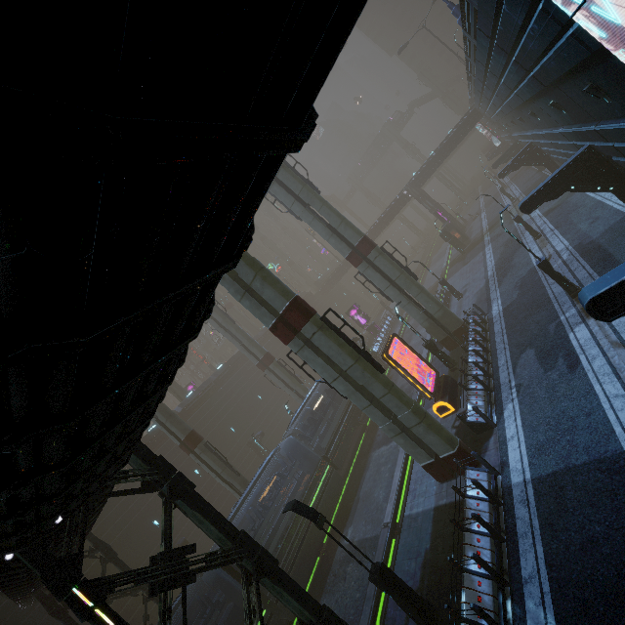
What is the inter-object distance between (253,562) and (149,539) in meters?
27.5

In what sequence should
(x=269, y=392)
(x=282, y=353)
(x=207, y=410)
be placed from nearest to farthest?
(x=207, y=410)
(x=269, y=392)
(x=282, y=353)

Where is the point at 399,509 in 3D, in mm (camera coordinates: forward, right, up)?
(16156, 4519, -10173)

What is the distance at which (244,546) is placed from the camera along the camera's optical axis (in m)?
8.14

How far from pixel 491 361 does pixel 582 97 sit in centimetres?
1221

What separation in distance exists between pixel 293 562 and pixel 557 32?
23.5m

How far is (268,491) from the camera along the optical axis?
18.6 m

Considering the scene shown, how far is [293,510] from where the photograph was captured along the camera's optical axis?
31.9ft

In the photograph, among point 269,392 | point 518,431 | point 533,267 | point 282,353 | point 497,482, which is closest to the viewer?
point 497,482

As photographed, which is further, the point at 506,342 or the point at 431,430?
the point at 506,342

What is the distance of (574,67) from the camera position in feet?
29.2

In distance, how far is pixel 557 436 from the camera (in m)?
10.9

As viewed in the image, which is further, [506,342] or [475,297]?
[475,297]

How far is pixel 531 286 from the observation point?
65.5ft

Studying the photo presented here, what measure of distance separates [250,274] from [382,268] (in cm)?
1162

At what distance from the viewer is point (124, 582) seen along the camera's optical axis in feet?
21.8

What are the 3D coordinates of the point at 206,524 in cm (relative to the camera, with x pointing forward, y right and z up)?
(871, -295, -592)

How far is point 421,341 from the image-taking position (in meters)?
32.9

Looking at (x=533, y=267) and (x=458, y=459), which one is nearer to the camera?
(x=458, y=459)

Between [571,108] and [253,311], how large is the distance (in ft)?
51.5

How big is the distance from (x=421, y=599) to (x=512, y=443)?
20.8ft

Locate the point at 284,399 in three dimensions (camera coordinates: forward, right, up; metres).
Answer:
(44.66, -3.98, -12.49)

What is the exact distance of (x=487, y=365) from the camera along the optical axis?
1723 cm
